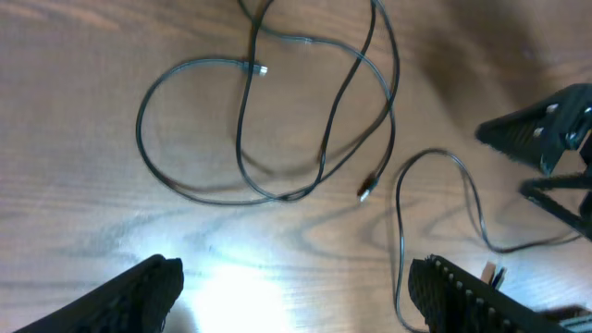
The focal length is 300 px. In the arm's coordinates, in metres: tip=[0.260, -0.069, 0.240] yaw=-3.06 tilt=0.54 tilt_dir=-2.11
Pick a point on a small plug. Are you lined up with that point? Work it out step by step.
Small plug: pixel (371, 181)
Spot straight below the gripper: (223, 190)
Offset right in the image ≈ 0.186 m
Offset up in the image ≈ 0.008 m
Image right, in the arm's axes = (cos(yaw), sin(yaw)) = (cos(-3.06), sin(-3.06)) = (-0.997, -0.082)
Image up, in the arm's axes = (-sin(yaw), cos(yaw)) = (0.082, -0.997)
Move = offset right · image right + offset up · image up = 0.186 · (-0.997, -0.082) + 0.008 · (0.082, -0.997) = (-0.185, -0.023) m
Goal = tip + move = (0.260, -0.069) + (-0.185, -0.023) = (0.075, -0.092) m
Length of the move = √((-0.185)² + (-0.023)²) = 0.186 m
Lined up (within 0.02 m)? 0.186 ≥ 0.02, so no
